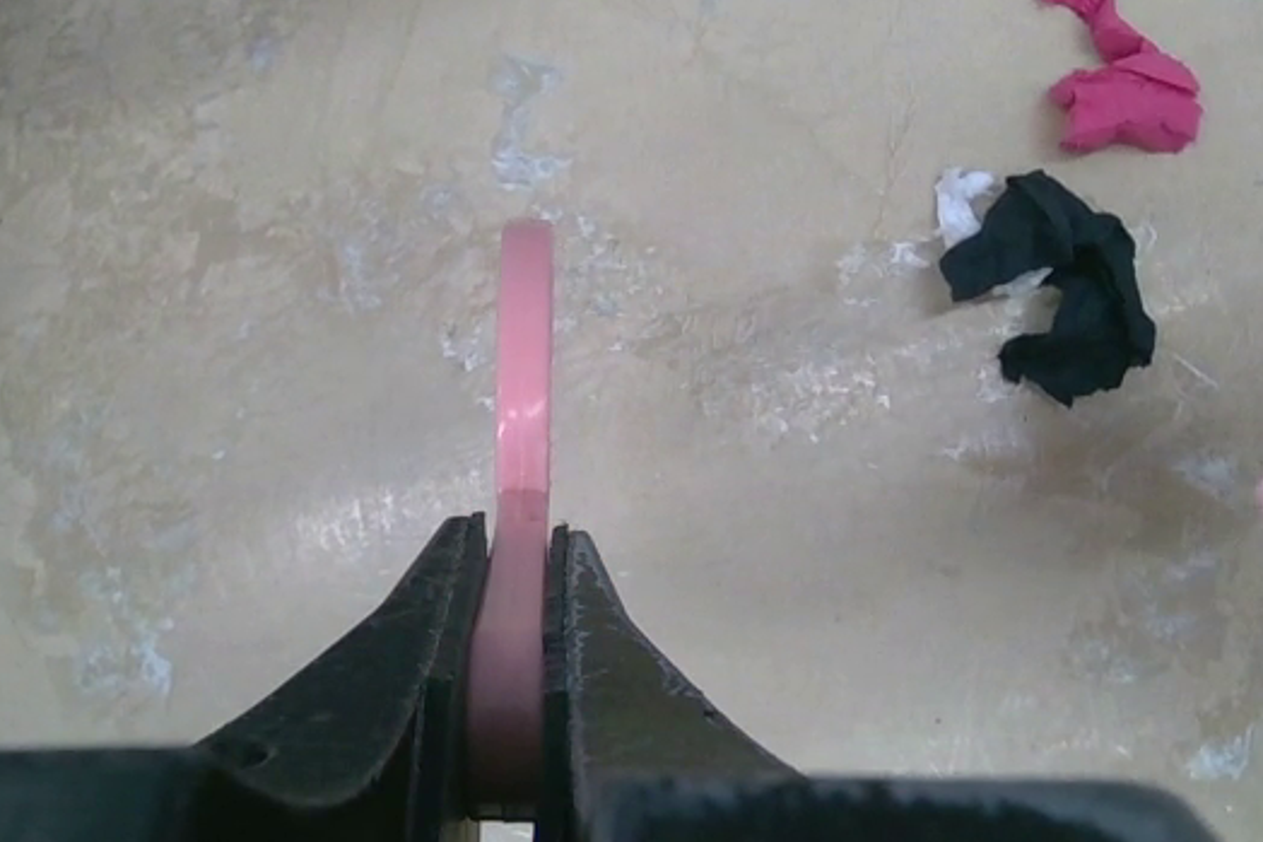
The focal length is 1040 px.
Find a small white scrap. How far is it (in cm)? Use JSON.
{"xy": [967, 203], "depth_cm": 39.9}
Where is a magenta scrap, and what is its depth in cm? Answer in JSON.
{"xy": [1124, 97], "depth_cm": 38.1}
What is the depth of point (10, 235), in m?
0.443
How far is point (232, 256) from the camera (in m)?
0.431
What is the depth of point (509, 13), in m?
0.428
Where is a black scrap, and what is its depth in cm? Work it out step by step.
Position in the image: (1064, 281)
Edges: (996, 199), (1119, 384)
Apparent size = √((1119 − 996)² + (384 − 199)²) = 222 px
Real size ≈ 8.1 cm
Depth = focal length × real size ÷ apparent size = 1040 × 8.1 ÷ 222 = 37.9 cm
